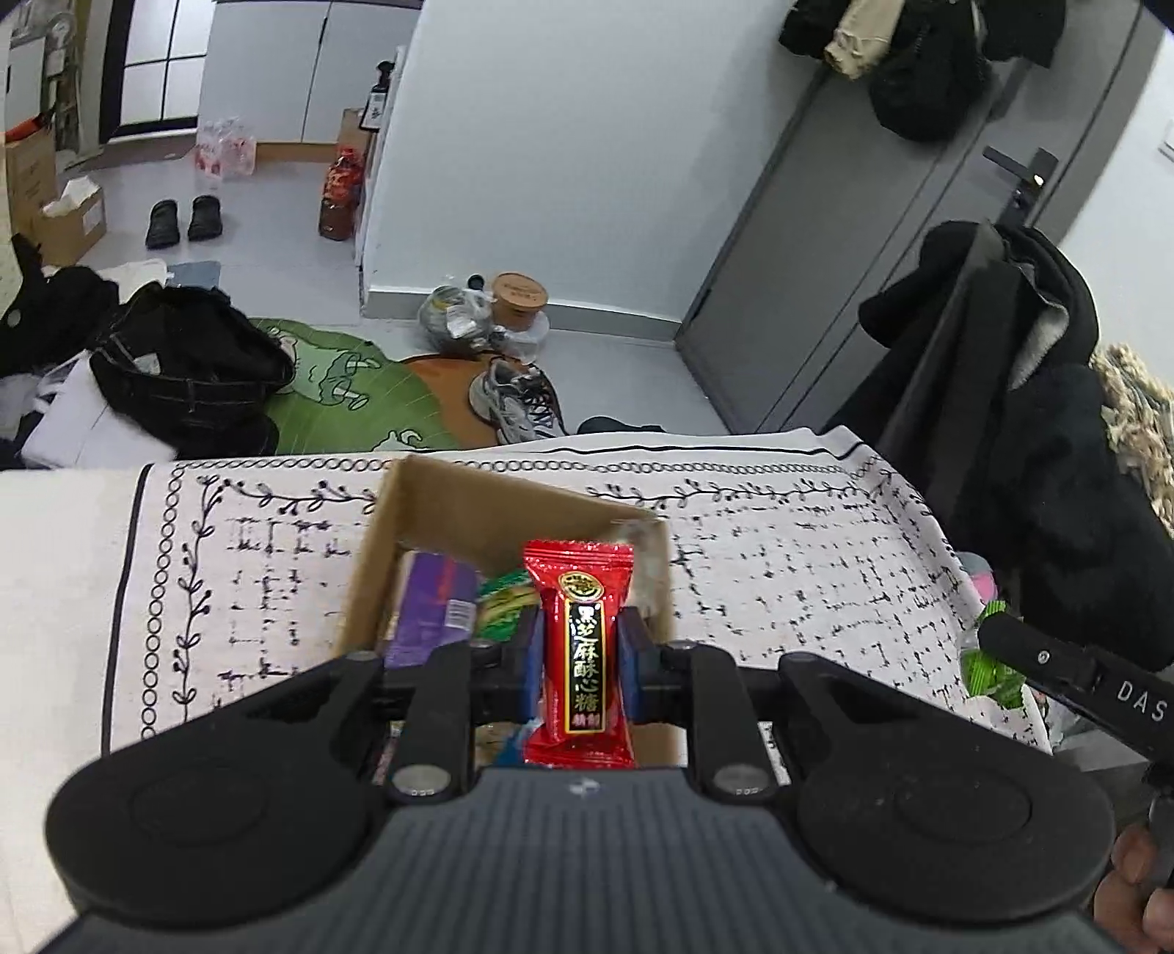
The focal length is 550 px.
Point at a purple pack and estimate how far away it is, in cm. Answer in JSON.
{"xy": [438, 588], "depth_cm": 29.2}
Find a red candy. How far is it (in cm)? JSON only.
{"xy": [580, 581], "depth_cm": 14.6}
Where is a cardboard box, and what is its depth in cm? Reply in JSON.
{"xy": [470, 514], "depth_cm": 30.5}
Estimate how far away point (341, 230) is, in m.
1.356
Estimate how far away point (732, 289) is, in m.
1.386
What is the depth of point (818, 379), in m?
1.155
